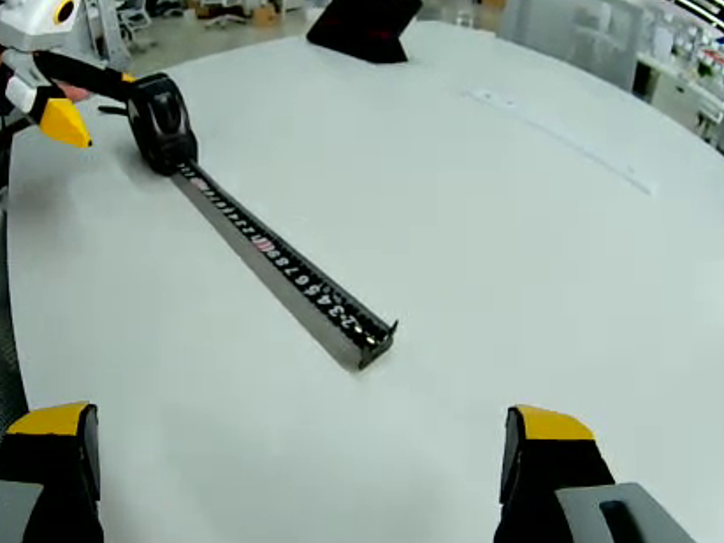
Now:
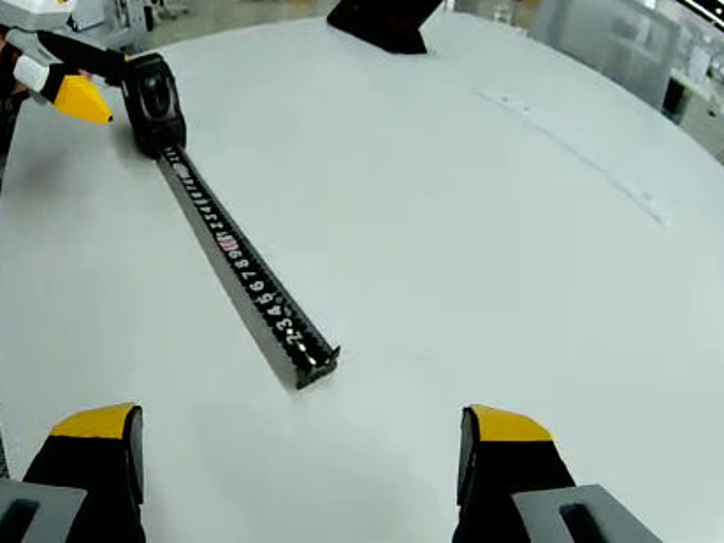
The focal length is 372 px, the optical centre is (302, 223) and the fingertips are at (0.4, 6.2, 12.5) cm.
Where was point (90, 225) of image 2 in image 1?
[108, 240]
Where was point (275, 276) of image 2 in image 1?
[318, 269]
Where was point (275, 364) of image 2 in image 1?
[332, 349]
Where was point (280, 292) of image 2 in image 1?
[326, 283]
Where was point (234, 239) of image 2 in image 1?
[269, 241]
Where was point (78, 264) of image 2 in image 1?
[104, 278]
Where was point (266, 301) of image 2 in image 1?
[314, 292]
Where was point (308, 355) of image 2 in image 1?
[366, 336]
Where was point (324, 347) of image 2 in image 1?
[380, 325]
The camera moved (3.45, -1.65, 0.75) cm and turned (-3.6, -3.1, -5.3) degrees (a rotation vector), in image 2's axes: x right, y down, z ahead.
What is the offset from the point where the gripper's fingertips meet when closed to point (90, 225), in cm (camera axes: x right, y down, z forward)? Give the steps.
Same point in image 1: (108, 240)
Lens distortion: too large to triangulate
Depth ≈ 25.8 cm
Right of the camera ≈ -16.6 cm
Down from the camera ≈ 0.2 cm
From the fingertips = (right, down, depth) − fingertips = (-16.6, 0.2, 25.8) − (0.4, 6.2, 12.5) = (-17.0, -6.0, 13.3) cm
Between the fingers? no
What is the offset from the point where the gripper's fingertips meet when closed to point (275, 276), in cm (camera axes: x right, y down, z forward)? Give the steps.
Same point in image 1: (318, 269)
Lens distortion: small
Without the rotation = (318, 269) rotated by (3.6, 3.1, 5.3) degrees = (335, 248)
Shift in x = 335 − 275 = 60 px
Pixels from centre = 335 − 302 = 33 px
Depth = (focal length × move right − pixels from centre × move ahead) ÷ shift = (372 × 3.45 − 33 × 0.75) ÷ 60 = (1283.4 − 24.75) ÷ 60 = 1258.65 ÷ 60 = 21.0 cm
Right of the camera = (x − centre x) × depth ÷ focal length = (275 − 302) × 21.0 ÷ 372 = -1.5 cm
Down from the camera = (y − centre y) × depth ÷ focal length = (276 − 223) × 21.0 ÷ 372 = 3.0 cm
From the fingertips = (right, down, depth) − fingertips = (-1.5, 3.0, 21.0) − (0.4, 6.2, 12.5) = (-1.9, -3.2, 8.5) cm
Between the fingers? no
